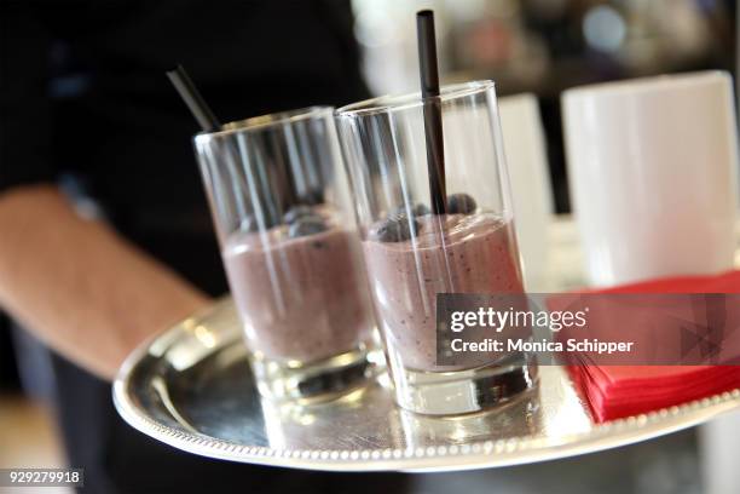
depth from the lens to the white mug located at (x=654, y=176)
about 22.5 inches
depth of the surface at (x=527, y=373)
about 20.0 inches
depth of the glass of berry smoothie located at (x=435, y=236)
about 18.8 inches
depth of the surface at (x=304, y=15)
about 30.5 inches
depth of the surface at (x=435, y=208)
about 18.9 inches
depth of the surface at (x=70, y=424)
about 30.4 inches
